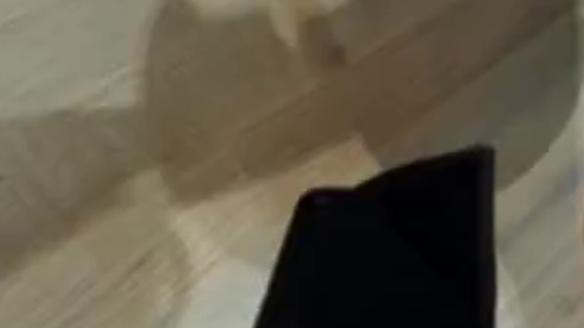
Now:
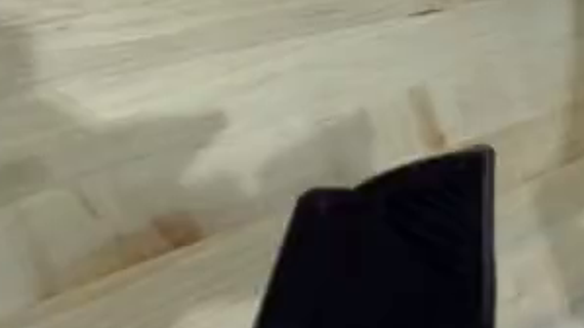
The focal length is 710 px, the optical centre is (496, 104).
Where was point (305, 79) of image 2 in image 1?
[83, 15]
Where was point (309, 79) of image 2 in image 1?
[91, 14]
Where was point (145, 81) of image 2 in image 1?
out of view
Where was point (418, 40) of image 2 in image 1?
out of view
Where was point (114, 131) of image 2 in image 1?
out of view
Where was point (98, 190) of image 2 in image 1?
out of view
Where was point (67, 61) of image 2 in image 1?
out of view
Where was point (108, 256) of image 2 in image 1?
out of view
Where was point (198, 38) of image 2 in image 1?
out of view
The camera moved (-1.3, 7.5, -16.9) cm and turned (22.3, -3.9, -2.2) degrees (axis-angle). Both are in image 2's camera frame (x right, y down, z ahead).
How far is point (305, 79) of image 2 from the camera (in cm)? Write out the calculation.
Match in image 1: (83, 15)
Lens distortion: small
With the camera's turn undone = (83, 15) rotated by (-22.3, 3.9, 2.2) degrees = (135, 279)
Disparity in y = 279 − 79 = 200 px
Pixels from centre = 279 − 104 = 175 px
Depth = (focal length × move down − pixels from centre × move ahead) / disparity = (710 × 7.5 − 175 × (-16.9)) / 200 = (5325 − (-2957.5)) / 200 = 8282.5 / 200 = 41.4 cm
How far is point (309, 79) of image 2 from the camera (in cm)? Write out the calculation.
Match in image 1: (91, 14)
Lens distortion: small
With the camera's turn undone = (91, 14) rotated by (-22.3, 3.9, 2.2) degrees = (143, 279)
Disparity in y = 279 − 79 = 200 px
Pixels from centre = 279 − 104 = 175 px
Depth = (focal length × move down − pixels from centre × move ahead) / disparity = (710 × 7.5 − 175 × (-16.9)) / 200 = (5325 − (-2957.5)) / 200 = 8282.5 / 200 = 41.4 cm
